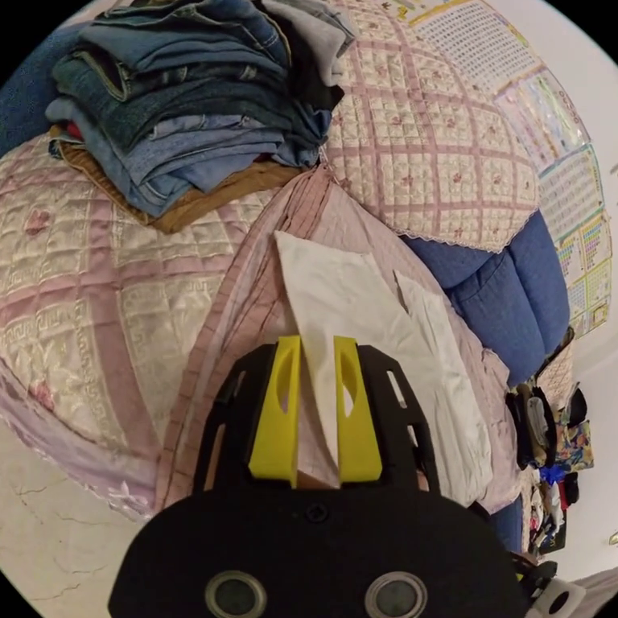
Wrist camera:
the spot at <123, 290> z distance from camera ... 23 centimeters.
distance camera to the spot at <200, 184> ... 35 centimeters.
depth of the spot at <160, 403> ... 19 centimeters.
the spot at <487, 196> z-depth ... 75 centimeters.
